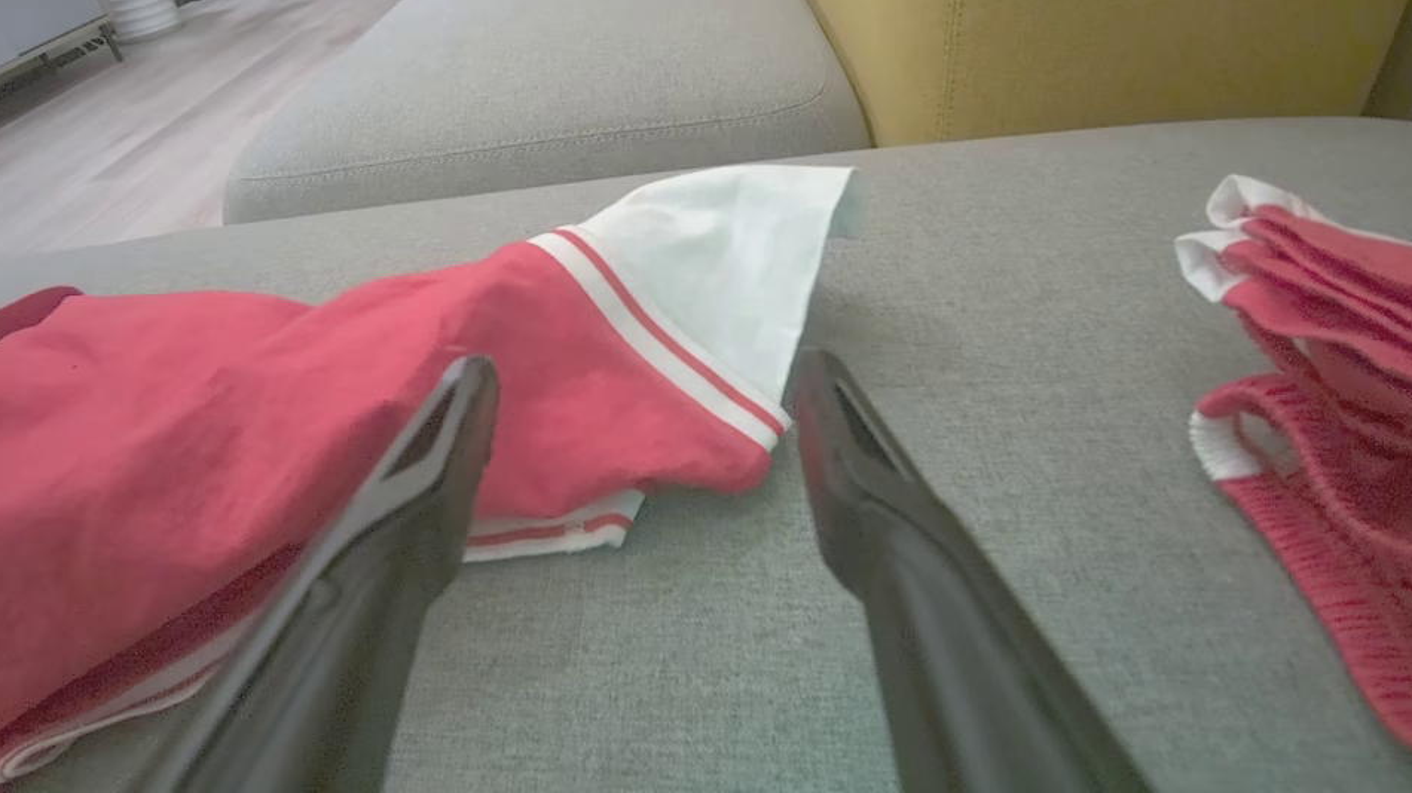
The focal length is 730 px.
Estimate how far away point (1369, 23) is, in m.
0.43
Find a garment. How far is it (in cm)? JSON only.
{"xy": [1396, 449], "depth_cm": 15.5}
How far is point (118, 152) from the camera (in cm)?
182.7
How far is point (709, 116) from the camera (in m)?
0.56
